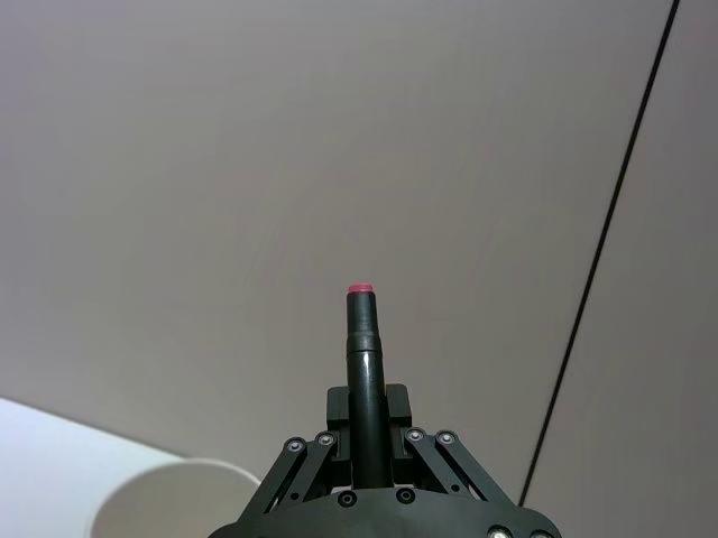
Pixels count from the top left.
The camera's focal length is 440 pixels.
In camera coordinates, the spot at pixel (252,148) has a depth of 35 cm.
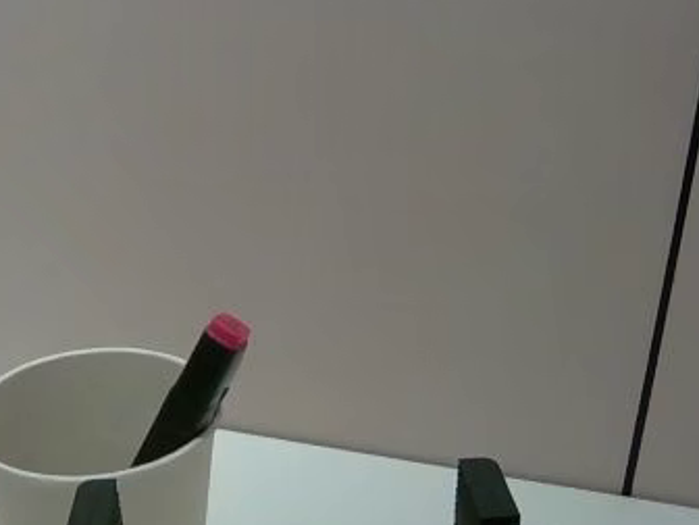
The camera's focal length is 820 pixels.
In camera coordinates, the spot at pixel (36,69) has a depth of 41 cm.
